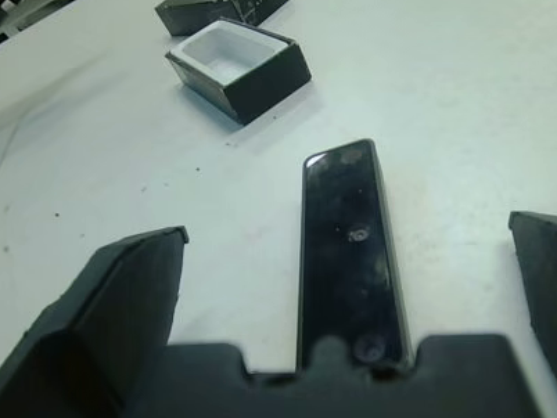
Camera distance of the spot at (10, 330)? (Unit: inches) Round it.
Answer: Around 8 in
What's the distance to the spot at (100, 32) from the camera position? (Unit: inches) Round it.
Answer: Around 21 in
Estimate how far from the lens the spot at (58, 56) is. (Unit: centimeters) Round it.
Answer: Around 54 cm
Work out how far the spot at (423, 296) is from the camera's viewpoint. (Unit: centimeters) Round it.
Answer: Around 12 cm
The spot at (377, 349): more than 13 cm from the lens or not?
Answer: Nope
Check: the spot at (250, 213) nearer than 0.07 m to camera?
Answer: Nope
